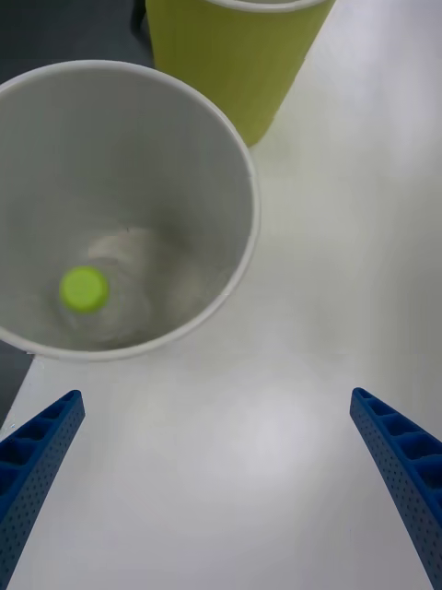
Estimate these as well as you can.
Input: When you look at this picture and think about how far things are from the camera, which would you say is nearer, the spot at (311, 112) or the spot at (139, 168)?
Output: The spot at (139, 168).
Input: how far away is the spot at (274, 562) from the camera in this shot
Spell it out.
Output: Forty centimetres.
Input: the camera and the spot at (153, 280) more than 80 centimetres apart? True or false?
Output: False.
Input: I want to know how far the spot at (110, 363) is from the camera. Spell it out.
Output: Forty-three centimetres.
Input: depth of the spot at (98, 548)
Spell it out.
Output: Thirty-eight centimetres.
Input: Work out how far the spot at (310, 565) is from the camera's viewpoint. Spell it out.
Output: Forty centimetres.
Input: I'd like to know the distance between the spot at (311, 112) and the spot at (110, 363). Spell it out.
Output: Forty-six centimetres.
